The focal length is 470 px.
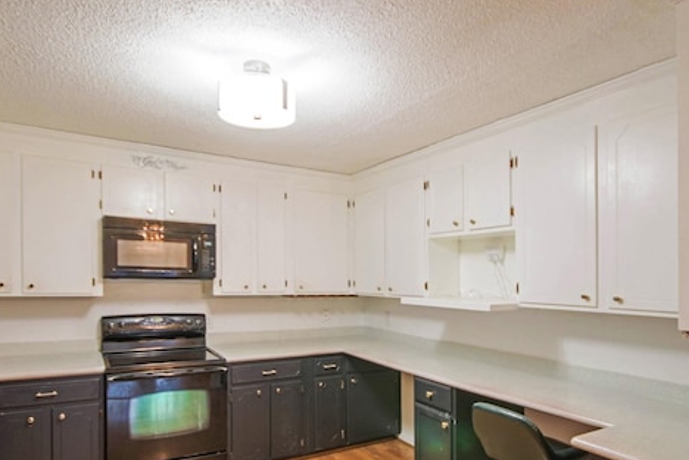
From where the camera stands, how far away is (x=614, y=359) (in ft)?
8.02

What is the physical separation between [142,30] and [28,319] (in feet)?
7.98

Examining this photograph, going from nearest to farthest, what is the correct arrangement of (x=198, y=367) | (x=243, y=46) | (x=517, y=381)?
(x=243, y=46) → (x=517, y=381) → (x=198, y=367)

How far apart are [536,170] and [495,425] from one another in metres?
1.39

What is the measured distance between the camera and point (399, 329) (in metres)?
4.16

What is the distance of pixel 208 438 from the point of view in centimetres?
316

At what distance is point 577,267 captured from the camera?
92.5 inches

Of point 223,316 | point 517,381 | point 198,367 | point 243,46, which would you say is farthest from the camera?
point 223,316

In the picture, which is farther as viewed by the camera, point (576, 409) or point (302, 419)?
point (302, 419)

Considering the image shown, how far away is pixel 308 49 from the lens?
2054mm

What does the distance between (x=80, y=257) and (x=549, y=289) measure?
302 centimetres

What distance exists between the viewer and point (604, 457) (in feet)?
5.36

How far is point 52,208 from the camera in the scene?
320 cm

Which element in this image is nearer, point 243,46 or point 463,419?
point 243,46

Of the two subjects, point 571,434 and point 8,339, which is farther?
point 8,339

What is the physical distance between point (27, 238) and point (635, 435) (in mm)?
3535

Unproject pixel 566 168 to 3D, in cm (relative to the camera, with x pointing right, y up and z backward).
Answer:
(116, 31, -245)

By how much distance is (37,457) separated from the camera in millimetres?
2740

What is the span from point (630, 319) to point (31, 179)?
371 cm

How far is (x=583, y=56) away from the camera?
2085mm

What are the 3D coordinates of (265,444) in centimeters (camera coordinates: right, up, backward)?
(-58, -160, -341)

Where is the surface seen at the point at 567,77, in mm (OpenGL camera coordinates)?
(1074, 727, -2280)

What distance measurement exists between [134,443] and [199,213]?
167 centimetres
